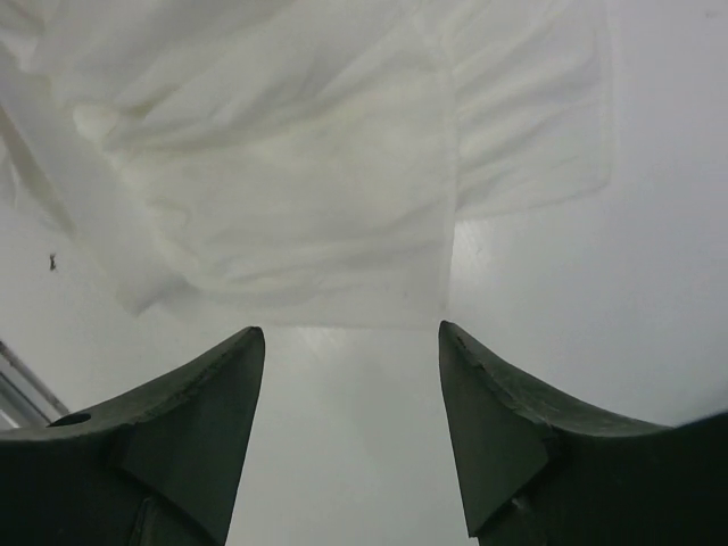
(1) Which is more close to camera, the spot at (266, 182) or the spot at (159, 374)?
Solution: the spot at (266, 182)
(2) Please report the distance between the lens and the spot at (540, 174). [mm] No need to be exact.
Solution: 279 millimeters
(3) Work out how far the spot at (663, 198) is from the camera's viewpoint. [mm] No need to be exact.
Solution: 286 millimeters
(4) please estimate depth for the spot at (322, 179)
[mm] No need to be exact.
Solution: 277 millimeters
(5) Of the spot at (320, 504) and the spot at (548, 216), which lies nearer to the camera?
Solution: the spot at (548, 216)
